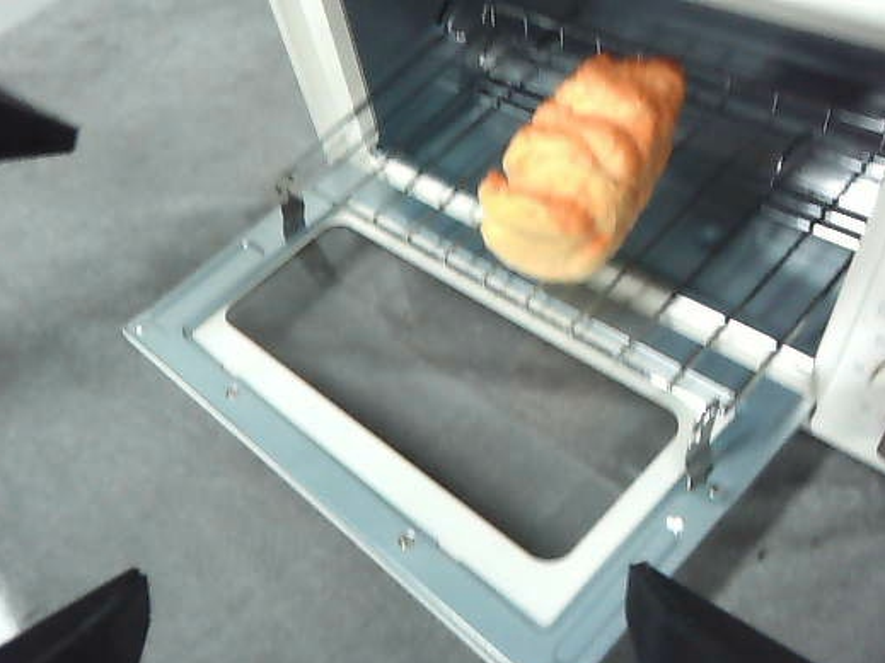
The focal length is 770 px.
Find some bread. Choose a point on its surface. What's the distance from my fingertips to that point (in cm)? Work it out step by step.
Where the fingertips would meet: at (393, 591), depth ≈ 12.3 cm
Bread: at (572, 188), depth ≈ 29.1 cm
Ahead = object depth - fingertip depth = 29.1 - 12.3 = 16.8 cm
Right of the fingertips ≈ 6.9 cm
Down from the fingertips ≈ -11.2 cm
Straight-line distance = sqrt(ahead^2 + right^2 + down^2) = sqrt(16.8^2 + 6.9^2 + (-11.2)^2) = 21.3 cm
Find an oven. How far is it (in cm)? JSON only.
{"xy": [515, 438], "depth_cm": 37.4}
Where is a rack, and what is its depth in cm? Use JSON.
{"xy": [689, 324], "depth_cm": 33.2}
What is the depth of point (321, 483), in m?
0.336
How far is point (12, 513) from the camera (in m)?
0.411
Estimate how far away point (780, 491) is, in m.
0.334
